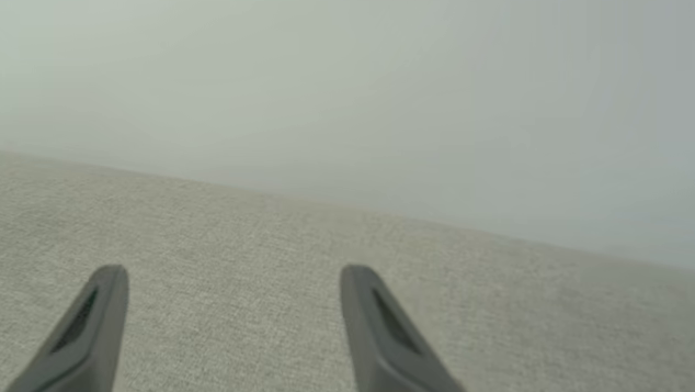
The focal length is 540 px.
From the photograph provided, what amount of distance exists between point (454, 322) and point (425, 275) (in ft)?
0.13

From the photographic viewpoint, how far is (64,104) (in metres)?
0.59

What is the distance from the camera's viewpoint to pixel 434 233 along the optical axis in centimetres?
34.2

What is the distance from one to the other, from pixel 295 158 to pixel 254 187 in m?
0.06

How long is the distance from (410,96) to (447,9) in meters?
0.07

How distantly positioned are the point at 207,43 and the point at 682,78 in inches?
15.11

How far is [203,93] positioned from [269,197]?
0.22m

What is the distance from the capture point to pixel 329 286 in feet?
0.89

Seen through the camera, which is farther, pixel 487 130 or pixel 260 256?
pixel 487 130

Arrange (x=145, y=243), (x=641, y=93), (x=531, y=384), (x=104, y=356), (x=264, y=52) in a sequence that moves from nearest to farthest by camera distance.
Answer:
(x=104, y=356), (x=531, y=384), (x=145, y=243), (x=641, y=93), (x=264, y=52)

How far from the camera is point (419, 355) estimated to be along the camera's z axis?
0.09 metres

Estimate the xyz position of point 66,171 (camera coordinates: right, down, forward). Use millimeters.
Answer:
(-224, -22, 399)

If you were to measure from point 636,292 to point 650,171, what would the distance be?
0.21 metres

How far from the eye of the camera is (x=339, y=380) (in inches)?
8.38

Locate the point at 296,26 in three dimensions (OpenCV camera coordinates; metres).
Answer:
(-0.047, -0.150, 0.494)

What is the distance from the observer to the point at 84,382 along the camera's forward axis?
7.2 cm

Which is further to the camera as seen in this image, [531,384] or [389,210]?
[389,210]

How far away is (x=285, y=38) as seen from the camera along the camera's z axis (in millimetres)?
500

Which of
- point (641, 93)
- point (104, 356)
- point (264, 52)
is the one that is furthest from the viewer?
point (264, 52)

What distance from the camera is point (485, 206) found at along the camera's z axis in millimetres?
523

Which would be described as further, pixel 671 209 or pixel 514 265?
pixel 671 209

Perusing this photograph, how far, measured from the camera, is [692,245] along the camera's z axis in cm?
49.3

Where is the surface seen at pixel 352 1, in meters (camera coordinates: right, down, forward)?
(0.001, -0.161, 0.474)
